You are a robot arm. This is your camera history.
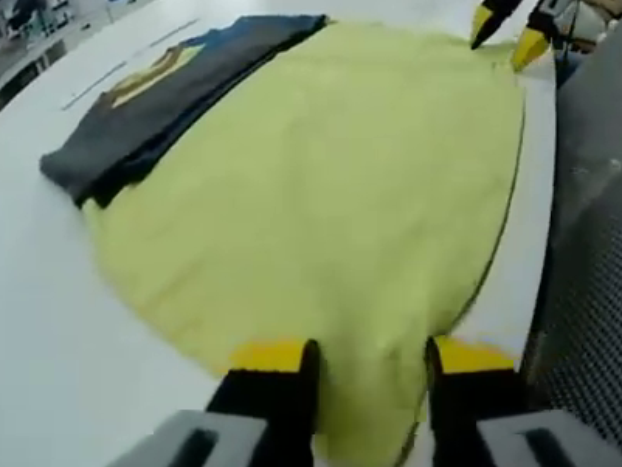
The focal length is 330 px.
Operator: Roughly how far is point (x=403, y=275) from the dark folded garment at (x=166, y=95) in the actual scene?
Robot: 10.9 in
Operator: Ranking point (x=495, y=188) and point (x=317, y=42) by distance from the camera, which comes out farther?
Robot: point (x=317, y=42)
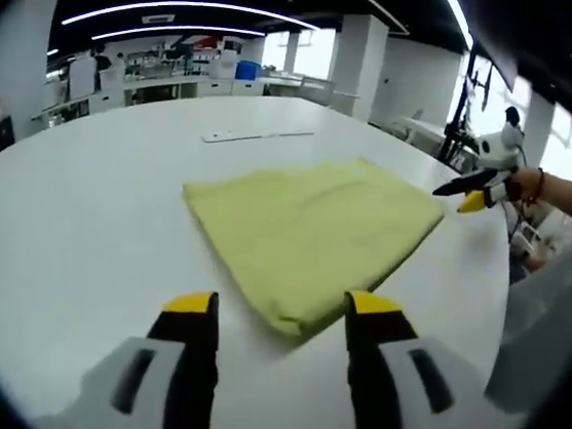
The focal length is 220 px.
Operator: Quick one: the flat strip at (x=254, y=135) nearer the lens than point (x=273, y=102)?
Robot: yes
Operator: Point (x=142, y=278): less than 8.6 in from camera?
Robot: yes
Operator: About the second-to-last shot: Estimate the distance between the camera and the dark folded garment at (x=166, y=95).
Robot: 11.1 in
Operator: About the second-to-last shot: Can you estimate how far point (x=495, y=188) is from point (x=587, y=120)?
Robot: 4.1 in
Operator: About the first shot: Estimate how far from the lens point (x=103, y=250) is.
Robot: 7.2 in
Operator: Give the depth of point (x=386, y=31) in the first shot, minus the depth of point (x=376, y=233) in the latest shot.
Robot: 2.3 in
